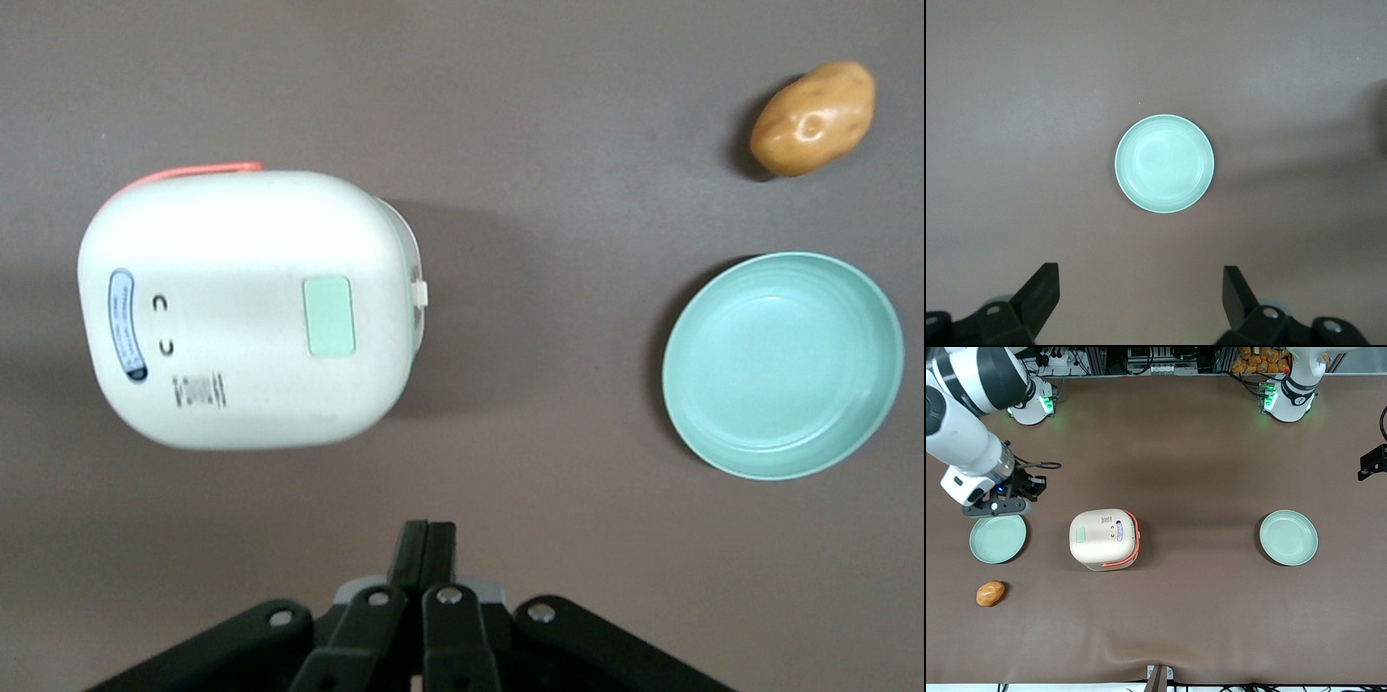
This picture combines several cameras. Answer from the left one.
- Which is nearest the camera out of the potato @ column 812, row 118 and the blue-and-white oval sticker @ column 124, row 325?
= blue-and-white oval sticker
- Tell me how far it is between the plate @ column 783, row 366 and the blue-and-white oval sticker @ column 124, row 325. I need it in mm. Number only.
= 496
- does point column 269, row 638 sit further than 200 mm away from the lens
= no
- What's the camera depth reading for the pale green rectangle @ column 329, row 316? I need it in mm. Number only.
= 305
